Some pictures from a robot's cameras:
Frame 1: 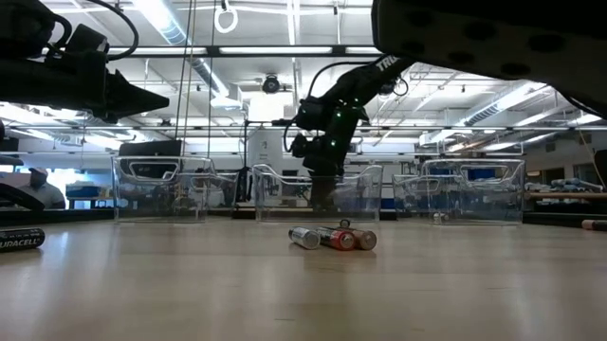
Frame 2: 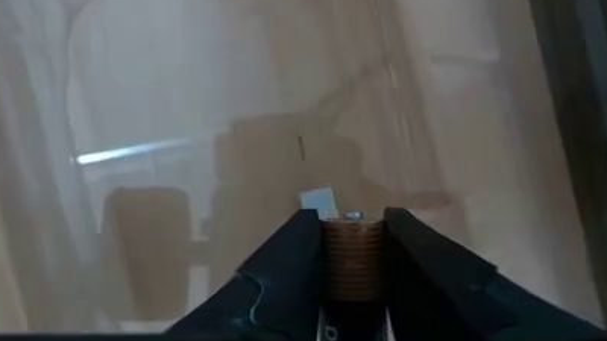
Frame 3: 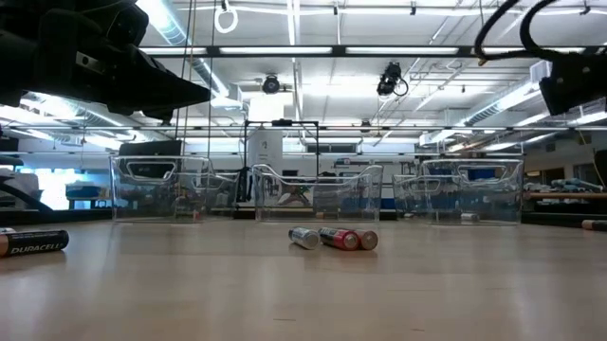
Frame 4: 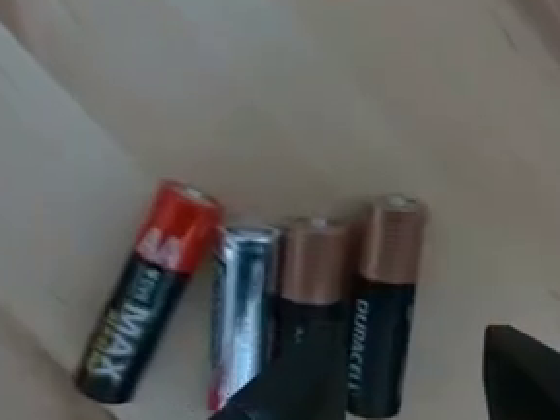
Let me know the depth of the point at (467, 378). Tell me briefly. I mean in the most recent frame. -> Estimated at 5.7 inches.
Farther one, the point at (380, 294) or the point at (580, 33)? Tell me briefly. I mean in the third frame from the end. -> That would be the point at (580, 33).
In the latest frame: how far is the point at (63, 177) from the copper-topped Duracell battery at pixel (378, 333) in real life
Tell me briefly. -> Roughly 3.0 inches in a straight line.
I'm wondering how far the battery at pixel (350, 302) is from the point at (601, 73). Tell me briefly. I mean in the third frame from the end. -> Looks like 3.8 inches.
